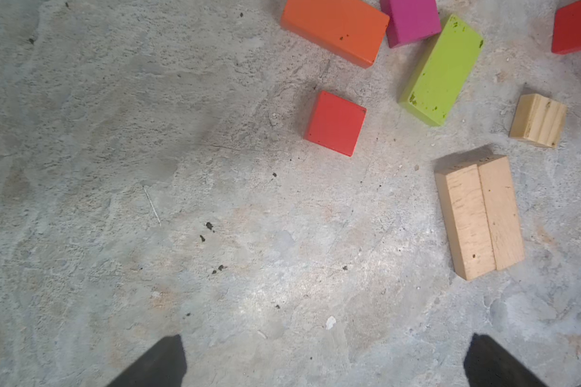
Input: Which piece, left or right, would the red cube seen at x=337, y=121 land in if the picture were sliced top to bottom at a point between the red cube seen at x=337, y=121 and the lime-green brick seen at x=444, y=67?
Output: left
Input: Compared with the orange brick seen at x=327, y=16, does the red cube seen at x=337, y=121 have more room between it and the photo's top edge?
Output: yes
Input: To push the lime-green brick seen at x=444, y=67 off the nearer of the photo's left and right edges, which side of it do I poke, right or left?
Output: left
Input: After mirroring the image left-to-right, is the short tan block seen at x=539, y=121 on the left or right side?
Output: left
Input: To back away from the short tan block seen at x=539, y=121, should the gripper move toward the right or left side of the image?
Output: left
